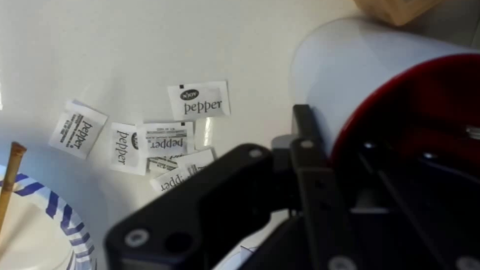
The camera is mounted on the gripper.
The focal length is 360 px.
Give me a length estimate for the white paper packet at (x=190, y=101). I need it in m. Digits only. 0.04
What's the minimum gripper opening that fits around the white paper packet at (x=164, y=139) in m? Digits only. 0.03
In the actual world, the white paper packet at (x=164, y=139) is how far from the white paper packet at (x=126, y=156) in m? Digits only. 0.03
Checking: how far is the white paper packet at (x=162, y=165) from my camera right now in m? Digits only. 0.26
